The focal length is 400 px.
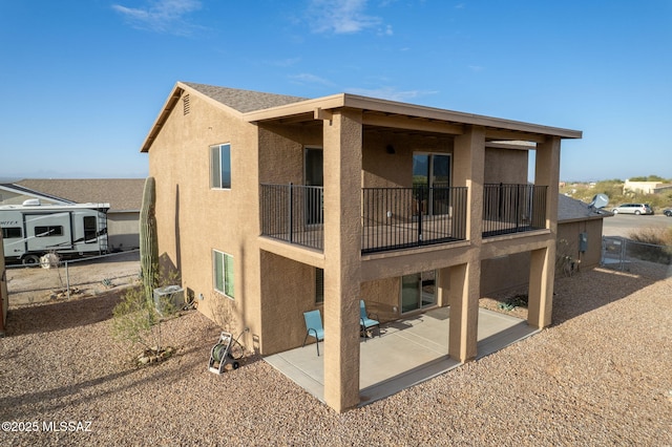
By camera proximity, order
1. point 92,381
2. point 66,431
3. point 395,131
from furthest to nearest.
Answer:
point 395,131 > point 92,381 > point 66,431

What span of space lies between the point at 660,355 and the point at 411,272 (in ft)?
23.0

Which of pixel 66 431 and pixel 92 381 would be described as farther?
pixel 92 381

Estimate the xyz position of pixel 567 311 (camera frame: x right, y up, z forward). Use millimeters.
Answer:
(7536, -2854, 13039)

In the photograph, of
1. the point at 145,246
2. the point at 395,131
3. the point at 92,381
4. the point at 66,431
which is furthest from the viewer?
the point at 145,246

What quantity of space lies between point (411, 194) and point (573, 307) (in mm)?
6986

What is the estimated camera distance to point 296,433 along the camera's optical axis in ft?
21.9

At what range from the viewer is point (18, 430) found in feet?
22.2

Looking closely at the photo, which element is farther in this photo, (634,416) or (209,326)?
(209,326)

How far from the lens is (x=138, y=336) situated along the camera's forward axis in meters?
9.88

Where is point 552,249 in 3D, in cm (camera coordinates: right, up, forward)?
(628, -75, 1161)

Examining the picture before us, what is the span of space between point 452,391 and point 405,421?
151 centimetres

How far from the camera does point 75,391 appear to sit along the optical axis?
317 inches

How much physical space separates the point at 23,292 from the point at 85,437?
1252 centimetres

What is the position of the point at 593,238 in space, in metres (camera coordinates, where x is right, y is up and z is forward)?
(12.46, -0.74, 19.36)

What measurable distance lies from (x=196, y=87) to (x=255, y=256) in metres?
5.79

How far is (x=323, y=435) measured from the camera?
6.64 m

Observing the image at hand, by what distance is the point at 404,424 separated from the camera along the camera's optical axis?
6.98 meters

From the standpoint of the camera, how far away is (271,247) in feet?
29.4

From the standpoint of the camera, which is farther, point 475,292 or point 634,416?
point 475,292

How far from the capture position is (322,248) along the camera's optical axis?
803cm

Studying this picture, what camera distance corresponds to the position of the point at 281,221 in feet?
32.1

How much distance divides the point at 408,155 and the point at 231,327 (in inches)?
279
